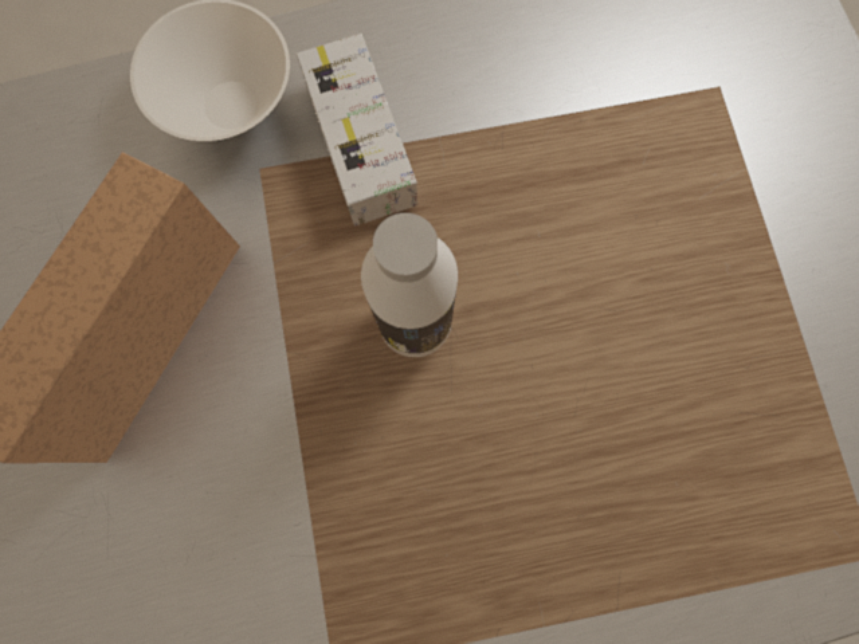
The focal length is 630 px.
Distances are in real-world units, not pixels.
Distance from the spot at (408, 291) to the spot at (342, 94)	205mm
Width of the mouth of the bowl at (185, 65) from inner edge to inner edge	107mm
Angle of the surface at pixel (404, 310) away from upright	22°
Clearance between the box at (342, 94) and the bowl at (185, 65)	9mm
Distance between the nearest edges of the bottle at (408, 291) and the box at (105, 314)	115mm
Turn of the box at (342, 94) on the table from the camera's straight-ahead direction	18°
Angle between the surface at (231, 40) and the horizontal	54°
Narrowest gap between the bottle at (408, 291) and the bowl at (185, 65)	141mm
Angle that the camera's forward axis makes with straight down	13°
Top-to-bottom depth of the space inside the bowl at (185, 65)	47mm
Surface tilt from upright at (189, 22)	35°
